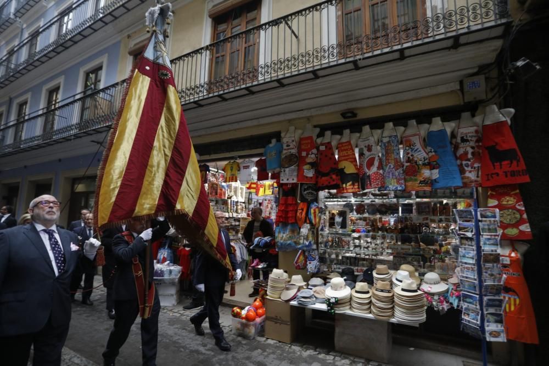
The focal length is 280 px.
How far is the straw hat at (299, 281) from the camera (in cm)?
509.4
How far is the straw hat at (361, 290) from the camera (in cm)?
432.8
